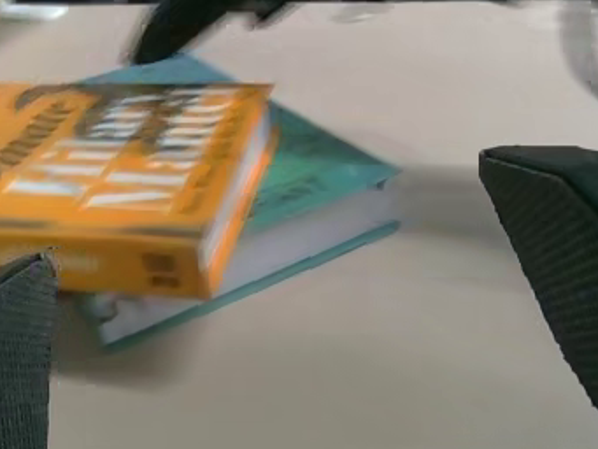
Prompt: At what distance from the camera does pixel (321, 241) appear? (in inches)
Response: Approx. 14.0 inches

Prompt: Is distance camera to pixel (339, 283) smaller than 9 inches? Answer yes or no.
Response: No

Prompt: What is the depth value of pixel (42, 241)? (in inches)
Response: Approx. 9.7 inches

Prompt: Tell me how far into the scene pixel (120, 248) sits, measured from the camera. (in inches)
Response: Approx. 9.6 inches

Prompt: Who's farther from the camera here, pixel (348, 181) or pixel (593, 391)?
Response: Pixel (348, 181)

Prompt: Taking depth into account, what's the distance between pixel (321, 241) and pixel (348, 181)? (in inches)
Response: Approx. 1.7 inches

